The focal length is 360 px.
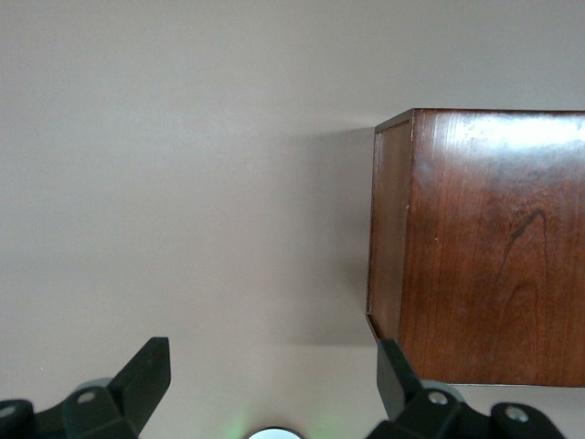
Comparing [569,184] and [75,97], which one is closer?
[569,184]

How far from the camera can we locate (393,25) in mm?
584

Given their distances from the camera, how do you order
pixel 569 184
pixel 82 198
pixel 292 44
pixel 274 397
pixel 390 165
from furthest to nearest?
pixel 274 397, pixel 82 198, pixel 292 44, pixel 390 165, pixel 569 184

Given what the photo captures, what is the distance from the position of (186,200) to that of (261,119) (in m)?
0.198

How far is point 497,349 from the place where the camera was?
44.5cm

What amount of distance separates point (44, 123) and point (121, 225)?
0.220m

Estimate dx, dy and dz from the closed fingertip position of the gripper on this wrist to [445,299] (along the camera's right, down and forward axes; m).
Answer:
(0.196, 0.032, 0.271)

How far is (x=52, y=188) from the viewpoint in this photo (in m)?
0.637

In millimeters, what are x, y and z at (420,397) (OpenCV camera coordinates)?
(40, 55, 112)

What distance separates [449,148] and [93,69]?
58.7cm

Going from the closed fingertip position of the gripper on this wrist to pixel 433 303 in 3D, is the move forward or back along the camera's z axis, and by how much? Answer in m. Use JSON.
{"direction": "forward", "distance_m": 0.272}

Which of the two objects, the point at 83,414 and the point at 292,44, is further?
the point at 292,44

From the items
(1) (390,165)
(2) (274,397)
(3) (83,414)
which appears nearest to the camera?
(3) (83,414)

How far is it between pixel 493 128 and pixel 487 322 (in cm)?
23.5

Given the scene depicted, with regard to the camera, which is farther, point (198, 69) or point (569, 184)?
point (198, 69)

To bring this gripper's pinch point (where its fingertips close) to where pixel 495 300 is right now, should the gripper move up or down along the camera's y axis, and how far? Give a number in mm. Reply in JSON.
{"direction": "down", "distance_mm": 33}

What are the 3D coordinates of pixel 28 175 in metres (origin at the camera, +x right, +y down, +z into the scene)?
(-0.481, -0.087, 0.634)

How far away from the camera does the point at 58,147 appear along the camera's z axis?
2.051 feet

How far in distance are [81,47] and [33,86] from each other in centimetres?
11.1

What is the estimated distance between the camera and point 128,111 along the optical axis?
61.3 cm

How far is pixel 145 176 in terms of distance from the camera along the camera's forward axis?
63.1cm

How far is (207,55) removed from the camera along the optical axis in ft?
1.957

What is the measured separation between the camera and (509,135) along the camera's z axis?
403mm

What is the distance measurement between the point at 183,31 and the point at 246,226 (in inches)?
13.64

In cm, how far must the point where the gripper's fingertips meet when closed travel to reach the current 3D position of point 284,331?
52.8

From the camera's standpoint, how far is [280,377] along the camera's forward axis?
688 mm

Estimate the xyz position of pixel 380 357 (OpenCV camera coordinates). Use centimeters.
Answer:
(3.4, 5.4, 14.2)
